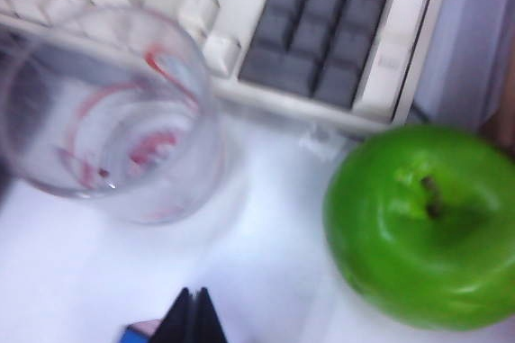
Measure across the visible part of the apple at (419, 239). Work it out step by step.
Actual size ~ 7.3 cm
Opposite edges: (419, 126), (419, 326)
Size in the image = 326 - 126 = 200 px
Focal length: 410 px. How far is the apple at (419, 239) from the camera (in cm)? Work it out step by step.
Distance = focal length * actual size / size in the image = 410 * 7.3 / 200 = 15.0 cm
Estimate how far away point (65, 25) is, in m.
0.16
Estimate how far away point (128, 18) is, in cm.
16.7
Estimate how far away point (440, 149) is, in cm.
15.0
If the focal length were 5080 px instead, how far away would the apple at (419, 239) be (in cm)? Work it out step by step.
Distance = focal length * actual size / size in the image = 5080 * 7.3 / 200 = 185.4 cm
